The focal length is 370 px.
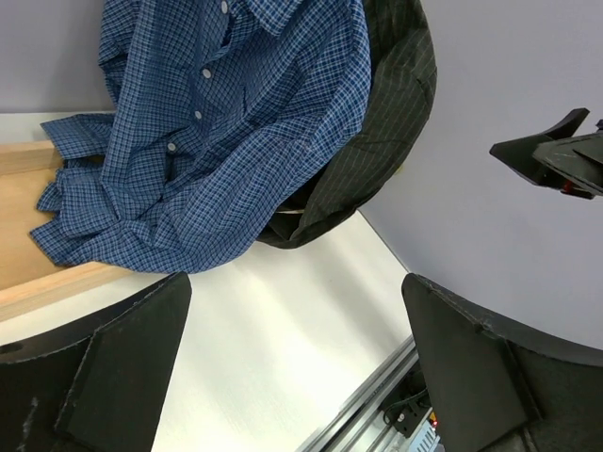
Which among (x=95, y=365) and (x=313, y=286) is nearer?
(x=95, y=365)

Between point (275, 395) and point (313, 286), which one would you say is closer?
point (275, 395)

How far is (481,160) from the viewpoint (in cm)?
81.1

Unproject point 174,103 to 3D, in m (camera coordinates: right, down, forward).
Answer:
(-0.192, -0.190, 0.549)

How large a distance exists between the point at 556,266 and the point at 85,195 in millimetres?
894

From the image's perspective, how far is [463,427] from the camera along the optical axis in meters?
0.095

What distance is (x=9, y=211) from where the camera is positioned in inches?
19.99

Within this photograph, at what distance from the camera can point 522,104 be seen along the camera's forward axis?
733mm

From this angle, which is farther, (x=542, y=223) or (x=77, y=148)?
(x=542, y=223)

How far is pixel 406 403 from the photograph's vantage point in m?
0.642

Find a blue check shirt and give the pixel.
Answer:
(218, 122)

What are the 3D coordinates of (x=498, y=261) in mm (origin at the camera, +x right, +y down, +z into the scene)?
(453, 74, 844)

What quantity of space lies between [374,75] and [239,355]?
0.436 metres

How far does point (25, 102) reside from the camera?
62.3cm

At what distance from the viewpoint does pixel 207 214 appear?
0.444 metres

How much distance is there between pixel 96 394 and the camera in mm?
80

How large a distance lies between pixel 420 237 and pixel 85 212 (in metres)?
0.755

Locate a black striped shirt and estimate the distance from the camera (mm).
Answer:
(386, 122), 471 mm

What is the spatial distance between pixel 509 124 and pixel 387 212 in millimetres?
353
